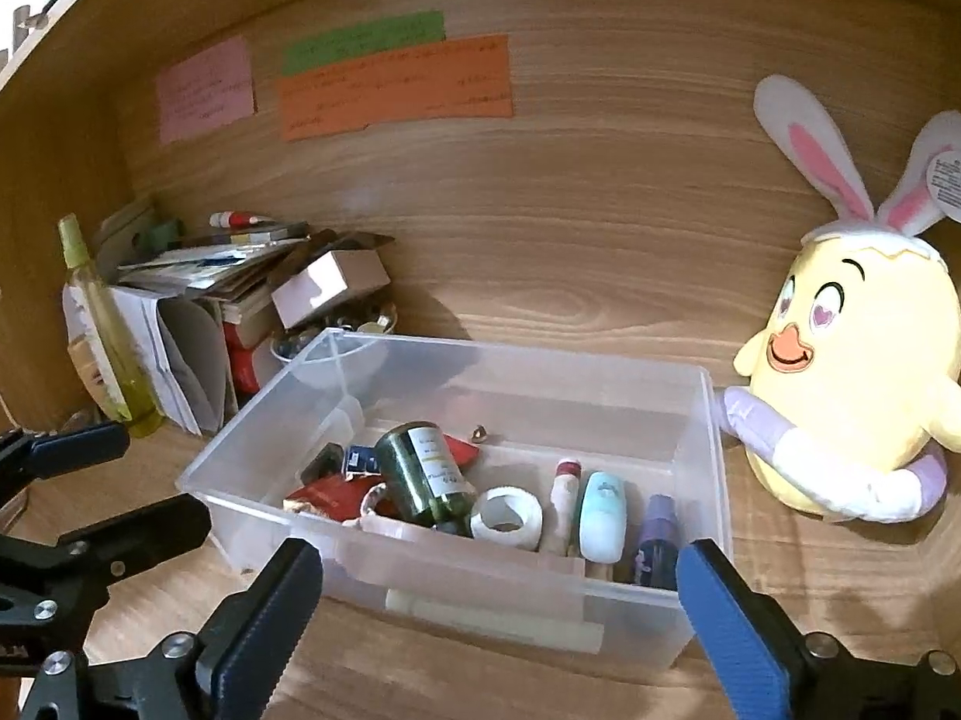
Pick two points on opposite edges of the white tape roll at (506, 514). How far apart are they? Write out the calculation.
Physical size ≈ 3.8 cm
Edges: (472, 508), (542, 523)
Size in the image = √((542 - 472)² + (523 - 508)²) = 72 px
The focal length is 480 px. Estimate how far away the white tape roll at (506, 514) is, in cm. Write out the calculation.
Depth = focal length × physical size / size in the image = 480 × 3.8 / 72 = 25.3 cm
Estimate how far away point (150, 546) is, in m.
0.11
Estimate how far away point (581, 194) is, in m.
0.32
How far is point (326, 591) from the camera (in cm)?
23.9
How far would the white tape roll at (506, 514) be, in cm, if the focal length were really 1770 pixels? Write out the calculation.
Depth = focal length × physical size / size in the image = 1770 × 3.8 / 72 = 93.4 cm
